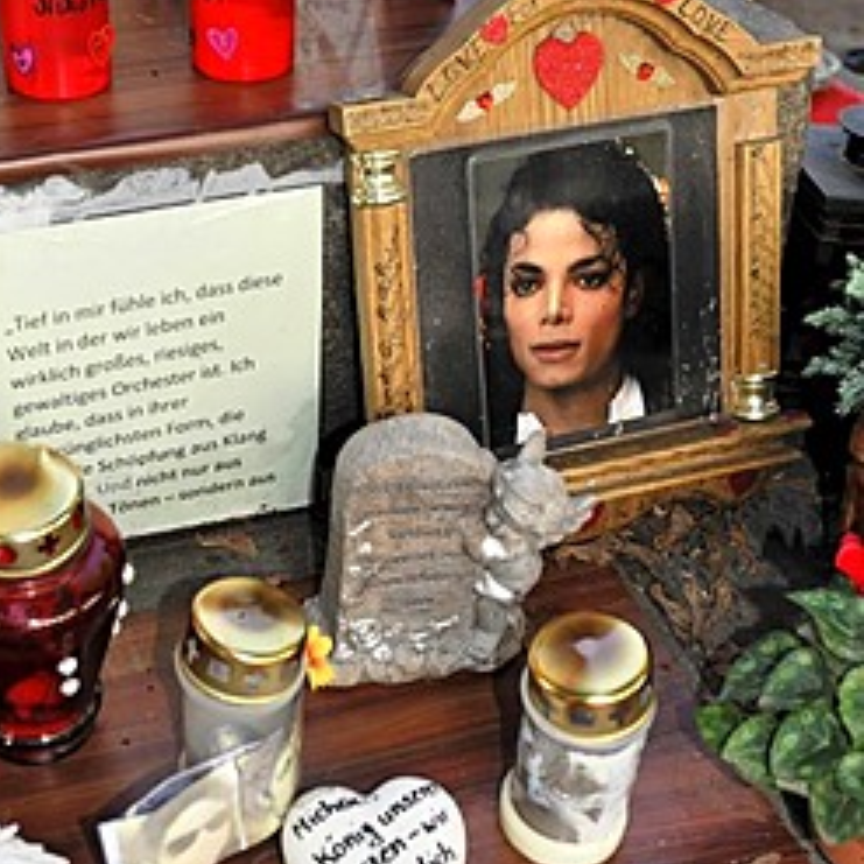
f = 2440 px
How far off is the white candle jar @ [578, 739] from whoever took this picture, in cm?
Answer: Depth: 107.9 centimetres.
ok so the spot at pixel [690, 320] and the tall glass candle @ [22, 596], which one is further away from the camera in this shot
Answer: The spot at pixel [690, 320], it's more distant.
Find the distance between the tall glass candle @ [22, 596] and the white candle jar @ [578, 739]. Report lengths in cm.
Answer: About 25.4 centimetres apart.
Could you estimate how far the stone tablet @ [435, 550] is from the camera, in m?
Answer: It's roughly 1.197 metres from the lens.
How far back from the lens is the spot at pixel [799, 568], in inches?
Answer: 53.7 inches, roughly.
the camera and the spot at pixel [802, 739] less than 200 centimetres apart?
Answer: yep
